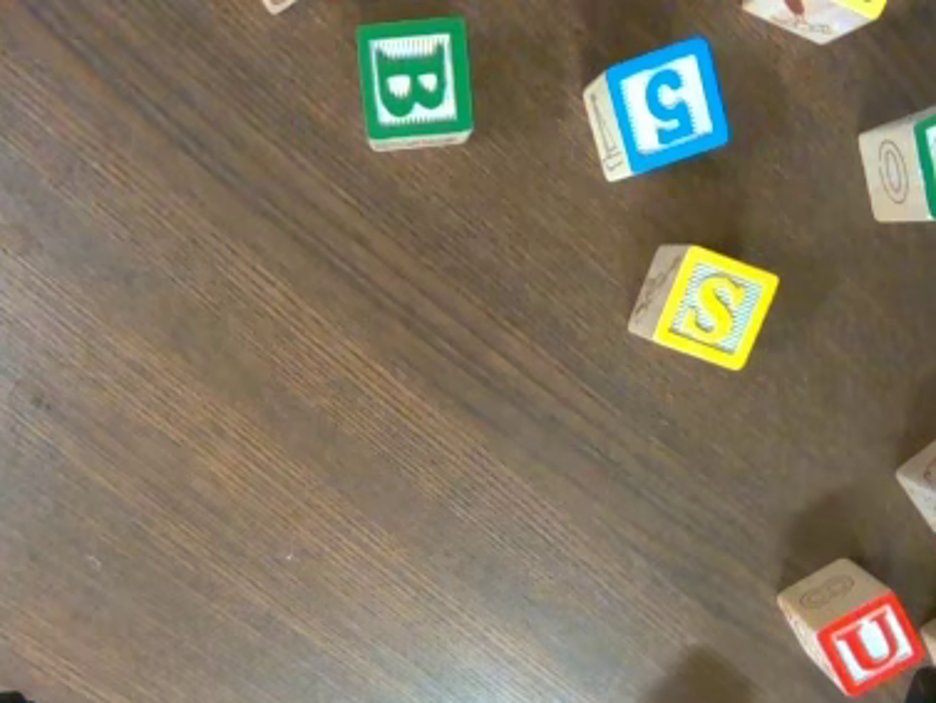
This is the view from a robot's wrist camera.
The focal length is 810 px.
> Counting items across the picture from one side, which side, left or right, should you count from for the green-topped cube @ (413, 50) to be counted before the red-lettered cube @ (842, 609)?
left
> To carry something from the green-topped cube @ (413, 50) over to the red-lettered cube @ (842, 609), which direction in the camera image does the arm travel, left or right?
right
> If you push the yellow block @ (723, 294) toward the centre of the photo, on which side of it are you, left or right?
right
